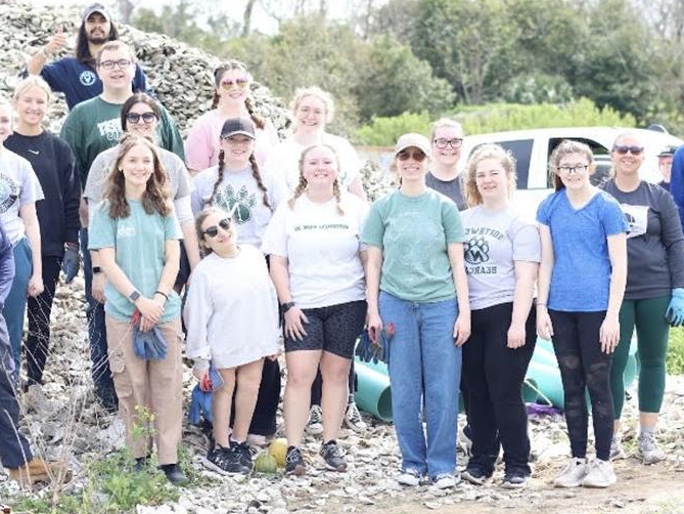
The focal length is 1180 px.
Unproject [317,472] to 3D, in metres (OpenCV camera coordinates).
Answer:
(-0.14, 1.22, 6.73)

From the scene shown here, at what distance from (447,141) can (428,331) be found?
1.09 m

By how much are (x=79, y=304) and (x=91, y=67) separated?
1921 mm

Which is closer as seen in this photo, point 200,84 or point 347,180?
point 347,180

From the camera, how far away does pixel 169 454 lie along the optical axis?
20.5 ft

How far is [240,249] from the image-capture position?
6656mm

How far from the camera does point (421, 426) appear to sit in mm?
6557

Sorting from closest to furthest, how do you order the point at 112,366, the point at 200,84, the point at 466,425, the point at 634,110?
the point at 112,366, the point at 466,425, the point at 200,84, the point at 634,110

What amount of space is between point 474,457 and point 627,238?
1484mm

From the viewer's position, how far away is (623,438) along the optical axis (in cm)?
755

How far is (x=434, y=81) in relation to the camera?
109 ft

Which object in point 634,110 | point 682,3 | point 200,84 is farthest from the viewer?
point 682,3

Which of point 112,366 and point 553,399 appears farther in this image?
point 553,399

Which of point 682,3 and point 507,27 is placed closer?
point 507,27

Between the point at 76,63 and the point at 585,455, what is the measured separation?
428 centimetres

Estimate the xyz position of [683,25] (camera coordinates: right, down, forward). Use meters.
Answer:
(12.34, -8.37, 42.80)

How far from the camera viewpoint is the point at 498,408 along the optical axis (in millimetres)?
6416

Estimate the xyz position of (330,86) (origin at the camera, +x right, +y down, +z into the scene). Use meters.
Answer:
(-0.28, -4.26, 29.52)

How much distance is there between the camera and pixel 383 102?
32683 millimetres

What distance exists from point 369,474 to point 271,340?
0.97 meters

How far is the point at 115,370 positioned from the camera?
6.16 m

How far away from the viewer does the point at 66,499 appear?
577cm

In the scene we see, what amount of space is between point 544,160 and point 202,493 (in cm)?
731
